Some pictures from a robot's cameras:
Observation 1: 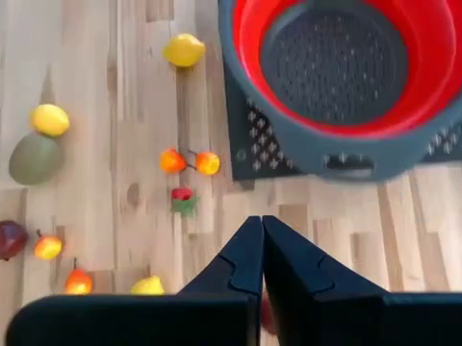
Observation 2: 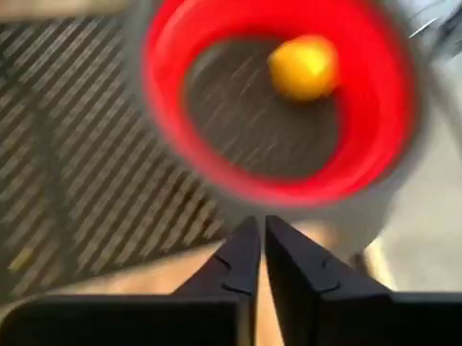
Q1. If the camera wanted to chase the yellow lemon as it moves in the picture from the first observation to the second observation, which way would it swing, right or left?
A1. Right.

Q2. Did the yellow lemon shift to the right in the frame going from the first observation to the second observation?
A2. Yes.

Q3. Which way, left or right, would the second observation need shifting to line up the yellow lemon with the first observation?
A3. Left.

